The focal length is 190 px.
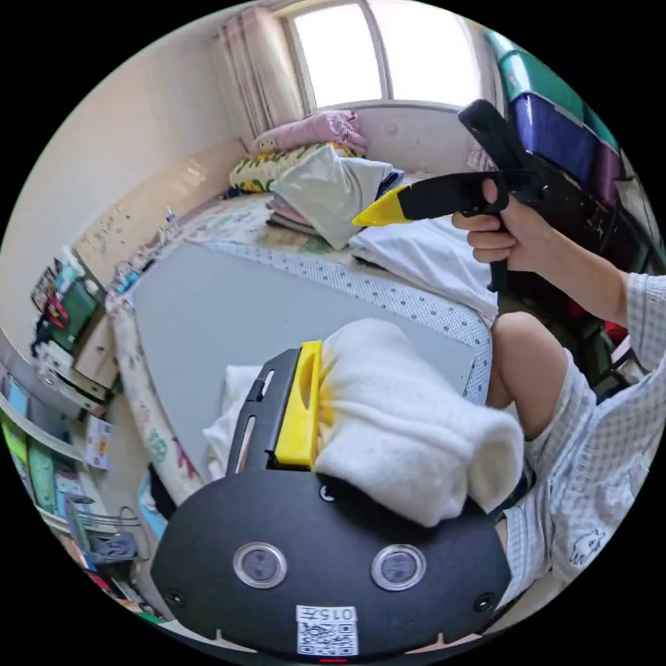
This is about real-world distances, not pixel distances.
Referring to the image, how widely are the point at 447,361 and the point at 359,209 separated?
16.75 inches

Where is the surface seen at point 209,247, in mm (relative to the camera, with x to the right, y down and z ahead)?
(-529, -388, 658)

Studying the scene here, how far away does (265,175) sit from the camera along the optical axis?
0.928 meters

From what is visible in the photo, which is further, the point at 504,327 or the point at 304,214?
the point at 304,214

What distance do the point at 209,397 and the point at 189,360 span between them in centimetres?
11.6

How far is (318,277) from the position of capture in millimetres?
405

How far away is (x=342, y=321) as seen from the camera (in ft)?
1.077

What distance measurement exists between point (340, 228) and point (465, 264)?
1.066 feet

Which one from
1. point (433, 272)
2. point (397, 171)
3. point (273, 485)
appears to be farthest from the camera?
point (397, 171)

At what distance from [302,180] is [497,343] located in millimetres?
665

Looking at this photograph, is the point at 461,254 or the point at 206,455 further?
the point at 461,254

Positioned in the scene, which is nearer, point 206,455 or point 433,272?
point 206,455

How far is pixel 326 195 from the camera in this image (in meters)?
0.463

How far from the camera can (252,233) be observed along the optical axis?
63.7cm

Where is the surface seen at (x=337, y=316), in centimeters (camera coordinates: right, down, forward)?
(0.2, -4.2, 33.8)

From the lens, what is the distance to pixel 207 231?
0.823 m

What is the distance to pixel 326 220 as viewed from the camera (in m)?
0.480

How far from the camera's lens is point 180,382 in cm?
31.1

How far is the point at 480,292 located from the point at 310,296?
0.344 meters

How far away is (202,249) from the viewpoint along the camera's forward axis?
26.21 inches

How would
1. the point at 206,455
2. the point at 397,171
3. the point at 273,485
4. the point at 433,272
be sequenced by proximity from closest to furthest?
1. the point at 273,485
2. the point at 206,455
3. the point at 433,272
4. the point at 397,171

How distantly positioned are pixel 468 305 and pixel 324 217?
1.410ft

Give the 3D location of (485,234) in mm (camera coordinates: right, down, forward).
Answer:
(136, -97, 130)
